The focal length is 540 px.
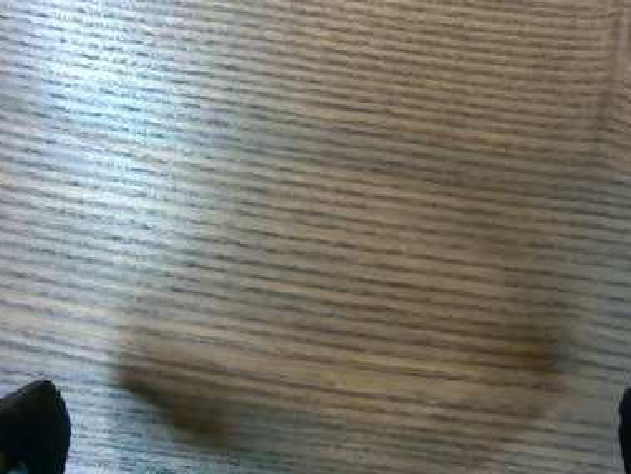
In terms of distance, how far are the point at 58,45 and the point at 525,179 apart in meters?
0.100

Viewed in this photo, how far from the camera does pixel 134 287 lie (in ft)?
0.378

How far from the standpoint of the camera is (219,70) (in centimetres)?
11.0

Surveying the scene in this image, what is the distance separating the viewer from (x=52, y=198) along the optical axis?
11.5 cm

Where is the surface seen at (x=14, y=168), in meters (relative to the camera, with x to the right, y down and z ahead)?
(-0.063, -0.014, 0.116)

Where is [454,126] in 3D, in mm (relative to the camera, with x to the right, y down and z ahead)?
(28, -22, 107)

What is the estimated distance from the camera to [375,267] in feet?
0.362

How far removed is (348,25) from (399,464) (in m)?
0.091

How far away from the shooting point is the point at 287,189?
0.363ft

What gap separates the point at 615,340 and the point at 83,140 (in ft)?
0.385

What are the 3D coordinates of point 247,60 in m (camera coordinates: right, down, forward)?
(-0.014, -0.036, 0.109)

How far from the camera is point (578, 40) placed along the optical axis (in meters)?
0.103

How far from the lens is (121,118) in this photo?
113 millimetres

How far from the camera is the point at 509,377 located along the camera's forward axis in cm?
11.0

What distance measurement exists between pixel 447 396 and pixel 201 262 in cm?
5.8

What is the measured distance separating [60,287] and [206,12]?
65 mm

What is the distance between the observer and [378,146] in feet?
0.355

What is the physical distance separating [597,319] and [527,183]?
0.032 meters
